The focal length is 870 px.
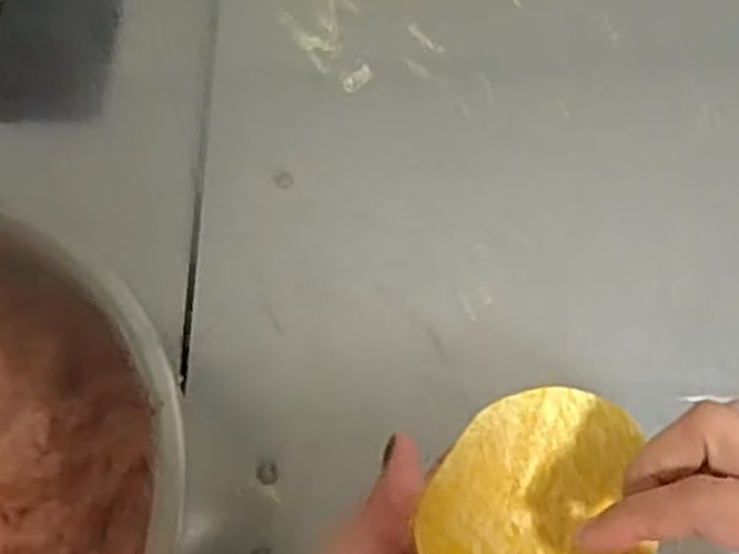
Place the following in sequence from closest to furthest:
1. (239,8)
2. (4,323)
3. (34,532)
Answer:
1. (34,532)
2. (4,323)
3. (239,8)

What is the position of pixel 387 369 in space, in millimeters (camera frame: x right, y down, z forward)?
(11, 53, 503)

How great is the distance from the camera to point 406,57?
56.8 centimetres

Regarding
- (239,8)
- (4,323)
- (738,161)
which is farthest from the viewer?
(239,8)

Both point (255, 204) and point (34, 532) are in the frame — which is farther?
point (255, 204)

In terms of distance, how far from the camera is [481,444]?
0.311 m

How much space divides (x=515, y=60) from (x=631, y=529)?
0.376m

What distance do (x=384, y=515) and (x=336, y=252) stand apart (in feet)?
0.822

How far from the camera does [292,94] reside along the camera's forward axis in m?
0.565

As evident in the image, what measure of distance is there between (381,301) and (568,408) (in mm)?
215

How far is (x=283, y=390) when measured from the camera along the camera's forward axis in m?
0.504

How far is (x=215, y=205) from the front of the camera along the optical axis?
0.543 m

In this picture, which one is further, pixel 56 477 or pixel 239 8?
pixel 239 8

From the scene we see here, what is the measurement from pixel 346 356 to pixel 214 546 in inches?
4.87

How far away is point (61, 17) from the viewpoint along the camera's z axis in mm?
599

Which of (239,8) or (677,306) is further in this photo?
(239,8)

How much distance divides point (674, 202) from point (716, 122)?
6.5 cm

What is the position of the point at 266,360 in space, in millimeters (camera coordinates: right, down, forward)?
(-58, 48, 511)

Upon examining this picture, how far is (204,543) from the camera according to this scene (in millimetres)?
476

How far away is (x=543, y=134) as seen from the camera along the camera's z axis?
53.5 cm

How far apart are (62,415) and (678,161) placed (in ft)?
1.216

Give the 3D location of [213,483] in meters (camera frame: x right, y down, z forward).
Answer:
(-0.084, 0.112, 0.486)

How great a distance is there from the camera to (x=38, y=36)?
594mm
